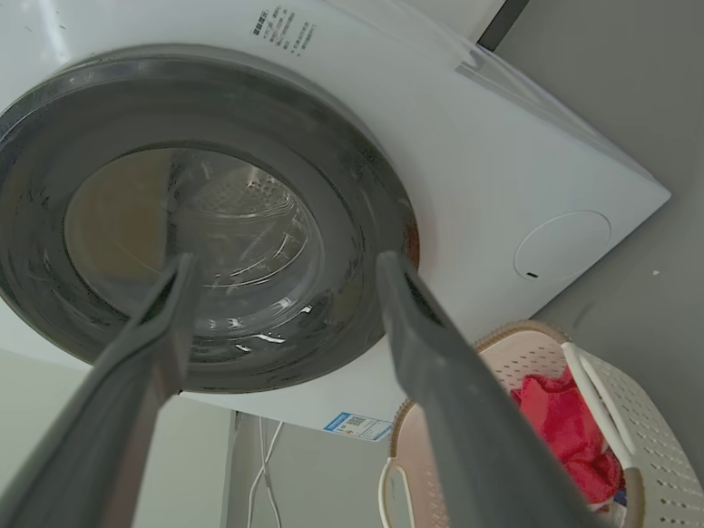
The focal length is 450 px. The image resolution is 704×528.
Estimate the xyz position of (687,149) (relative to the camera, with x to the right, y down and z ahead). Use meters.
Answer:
(0.393, -0.137, 0.577)

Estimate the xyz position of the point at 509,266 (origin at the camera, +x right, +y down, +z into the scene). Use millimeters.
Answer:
(189, 2, 585)

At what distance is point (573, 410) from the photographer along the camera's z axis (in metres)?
0.474

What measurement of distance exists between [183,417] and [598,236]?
1277 millimetres

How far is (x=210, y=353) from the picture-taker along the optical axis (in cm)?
62.0

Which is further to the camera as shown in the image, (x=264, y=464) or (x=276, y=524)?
(x=264, y=464)

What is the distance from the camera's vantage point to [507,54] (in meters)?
0.935

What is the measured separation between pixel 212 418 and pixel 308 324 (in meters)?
1.055

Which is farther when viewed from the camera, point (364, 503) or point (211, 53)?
point (364, 503)

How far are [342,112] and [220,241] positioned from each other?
10.33 inches

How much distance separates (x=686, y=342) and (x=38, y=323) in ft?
2.442

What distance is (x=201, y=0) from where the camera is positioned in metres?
0.333

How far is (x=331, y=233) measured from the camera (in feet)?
1.577

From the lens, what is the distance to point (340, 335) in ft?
1.907

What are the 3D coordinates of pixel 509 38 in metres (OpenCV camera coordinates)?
(0.319, -0.463, 0.948)

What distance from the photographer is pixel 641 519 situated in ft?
1.199

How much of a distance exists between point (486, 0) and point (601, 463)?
0.851 m

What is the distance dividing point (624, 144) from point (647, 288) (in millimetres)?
208

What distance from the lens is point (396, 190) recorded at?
42.8cm

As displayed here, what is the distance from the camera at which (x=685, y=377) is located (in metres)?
0.511

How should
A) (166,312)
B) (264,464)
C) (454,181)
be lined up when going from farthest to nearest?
(264,464), (454,181), (166,312)

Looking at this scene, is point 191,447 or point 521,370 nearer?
point 521,370

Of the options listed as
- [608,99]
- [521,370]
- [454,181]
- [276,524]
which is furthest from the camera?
[276,524]
